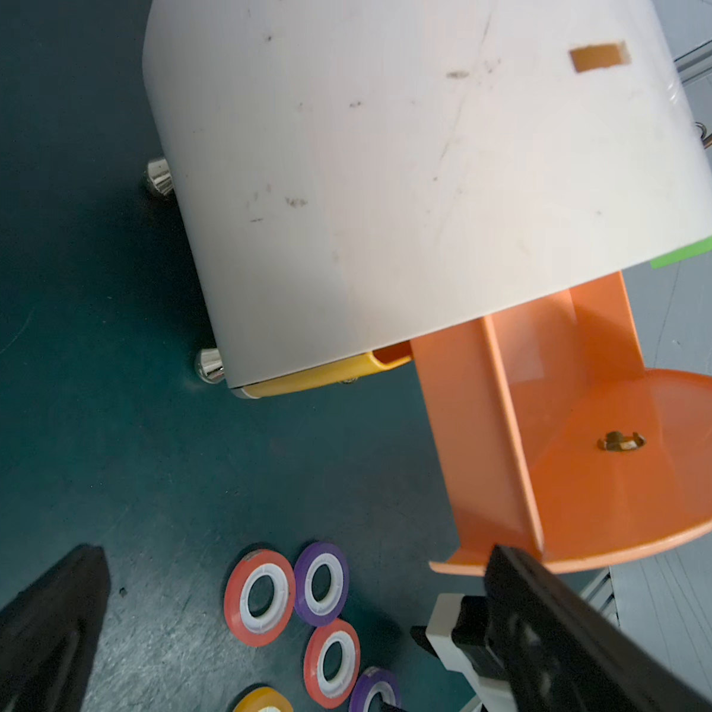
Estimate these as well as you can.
What's the sideways correction so the jaws line up with the red tape roll near (255,629)?
Left 29 mm
How much more forward travel do the fingers need to be level with the red tape roll near (255,629)?
Roughly 94 mm
What is the up/down distance the TCP must travel in the tool frame to align with the red tape roll near (255,629)?
Down 188 mm
